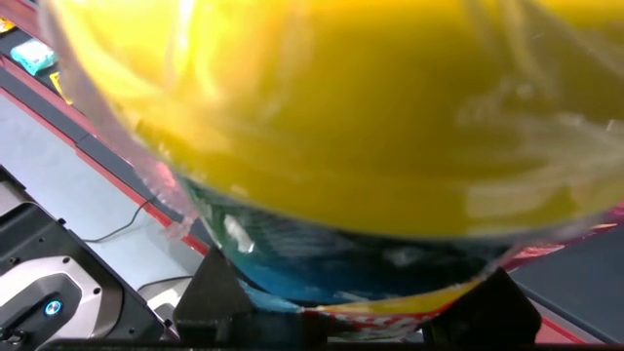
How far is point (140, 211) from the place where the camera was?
3.993 feet

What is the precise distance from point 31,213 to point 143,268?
0.81 metres

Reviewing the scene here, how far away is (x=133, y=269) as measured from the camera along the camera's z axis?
113.6 centimetres

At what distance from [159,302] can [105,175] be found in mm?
615

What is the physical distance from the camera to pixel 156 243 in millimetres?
1171

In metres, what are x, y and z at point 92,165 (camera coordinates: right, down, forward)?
(-0.874, -0.047, 1.270)

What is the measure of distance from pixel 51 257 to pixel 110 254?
0.89 m

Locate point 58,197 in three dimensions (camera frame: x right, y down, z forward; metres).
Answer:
(-0.997, 0.080, 1.253)

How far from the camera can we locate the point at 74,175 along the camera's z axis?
4.226 feet

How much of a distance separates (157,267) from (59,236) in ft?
2.59

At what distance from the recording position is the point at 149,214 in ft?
3.96

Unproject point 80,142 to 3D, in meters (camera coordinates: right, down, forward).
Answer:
(-0.939, -0.139, 1.295)

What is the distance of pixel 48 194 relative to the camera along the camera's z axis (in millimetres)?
1258

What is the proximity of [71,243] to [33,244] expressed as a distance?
0.04 metres

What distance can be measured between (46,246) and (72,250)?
3.0 cm

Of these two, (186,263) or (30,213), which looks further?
(186,263)

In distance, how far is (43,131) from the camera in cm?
137.0

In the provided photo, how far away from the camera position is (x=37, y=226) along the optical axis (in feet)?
1.34

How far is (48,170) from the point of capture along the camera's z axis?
1.30 m
